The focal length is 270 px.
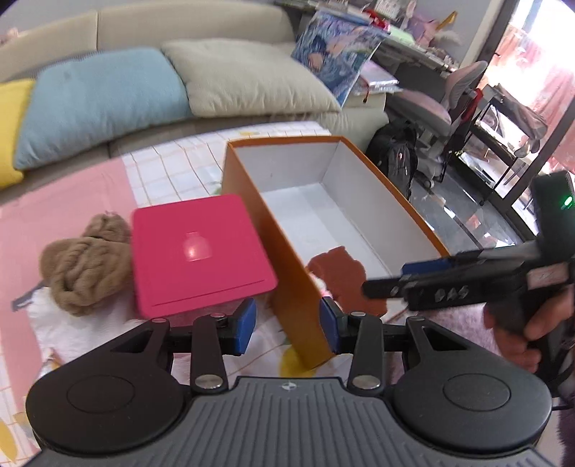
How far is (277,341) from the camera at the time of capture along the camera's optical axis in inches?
12.19

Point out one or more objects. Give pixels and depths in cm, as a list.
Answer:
- open orange box (284, 259): 26.7 cm
- tan yarn skein (86, 266): 21.0 cm
- pink box (198, 252): 22.5 cm
- chair (438, 104): 138.5 cm
- black backpack (395, 155): 89.7 cm

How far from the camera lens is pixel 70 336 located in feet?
0.695

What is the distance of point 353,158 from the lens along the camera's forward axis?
0.430m

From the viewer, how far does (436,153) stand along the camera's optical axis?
146.4cm

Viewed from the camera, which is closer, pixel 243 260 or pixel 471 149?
pixel 243 260

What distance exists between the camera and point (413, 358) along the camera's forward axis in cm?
7.4

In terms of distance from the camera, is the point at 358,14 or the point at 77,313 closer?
the point at 77,313

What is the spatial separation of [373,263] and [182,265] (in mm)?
313

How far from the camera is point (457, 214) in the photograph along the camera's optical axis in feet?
4.725

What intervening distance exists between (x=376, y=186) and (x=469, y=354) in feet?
1.224

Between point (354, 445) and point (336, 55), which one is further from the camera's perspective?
point (336, 55)

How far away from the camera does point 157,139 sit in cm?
51.3

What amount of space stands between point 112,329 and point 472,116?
5.854ft

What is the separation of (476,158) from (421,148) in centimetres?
70.5

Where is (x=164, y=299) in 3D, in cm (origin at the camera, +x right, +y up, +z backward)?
(-9.7, -4.6, -19.0)

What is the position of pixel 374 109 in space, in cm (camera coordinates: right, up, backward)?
(34.0, 52.2, -94.1)

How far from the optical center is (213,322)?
0.097m
